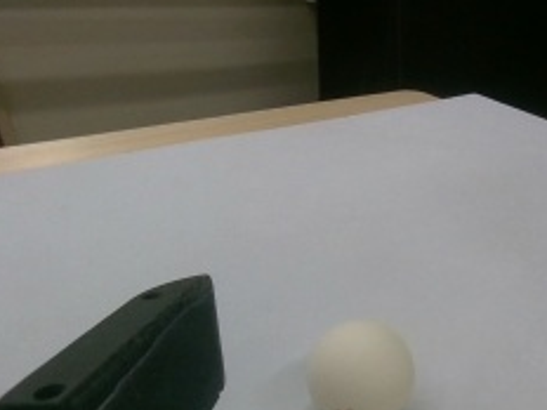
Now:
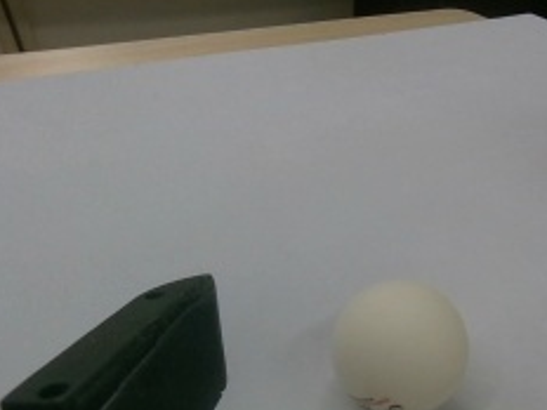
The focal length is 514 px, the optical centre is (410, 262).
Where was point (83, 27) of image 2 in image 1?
[60, 111]
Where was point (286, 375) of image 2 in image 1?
[268, 402]
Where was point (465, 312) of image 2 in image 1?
[418, 347]
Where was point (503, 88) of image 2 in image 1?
[451, 160]
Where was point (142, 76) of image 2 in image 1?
[133, 160]
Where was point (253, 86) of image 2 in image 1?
[231, 165]
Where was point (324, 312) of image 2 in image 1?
[298, 351]
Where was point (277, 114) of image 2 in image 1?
[253, 189]
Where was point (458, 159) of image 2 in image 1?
[412, 222]
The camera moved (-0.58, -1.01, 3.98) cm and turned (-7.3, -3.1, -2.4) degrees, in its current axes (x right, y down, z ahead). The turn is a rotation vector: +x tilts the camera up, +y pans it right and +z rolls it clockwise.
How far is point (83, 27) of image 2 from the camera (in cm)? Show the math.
Same point in image 1: (60, 111)
Lens distortion: small
Without the rotation = (60, 111) rotated by (7.3, 3.1, 2.4) degrees = (92, 29)
Shift in x = 92 - 83 = 9 px, too small to triangulate
Depth ≈ 125.7 cm
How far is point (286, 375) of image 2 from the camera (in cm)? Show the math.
Same point in image 1: (268, 402)
Lens distortion: small
Without the rotation = (268, 402) rotated by (7.3, 3.1, 2.4) degrees = (297, 327)
Shift in y = 327 - 375 = -48 px
Pixels from centre = 327 - 262 = 65 px
Depth = (focal length × move down - pixels from centre × move ahead) / shift = (514 × (-1.01) - 65 × 3.98) / (-48) = (-519.14 - 258.7) / (-48) = -777.84 / (-48) = 16.2 cm
